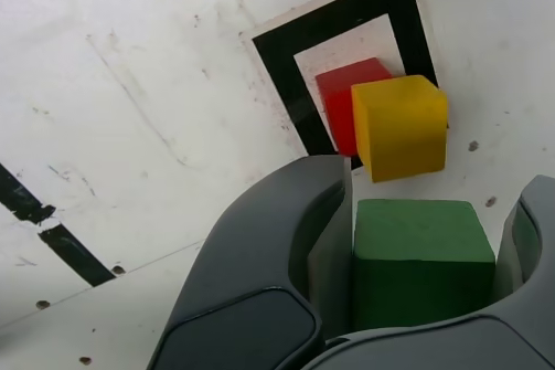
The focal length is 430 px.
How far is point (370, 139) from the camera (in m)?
0.210
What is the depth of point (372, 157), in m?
0.215
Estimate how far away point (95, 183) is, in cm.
28.0
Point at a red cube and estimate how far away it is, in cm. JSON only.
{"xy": [334, 84], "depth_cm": 25.8}
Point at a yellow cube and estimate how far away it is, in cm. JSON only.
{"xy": [401, 114], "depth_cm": 20.6}
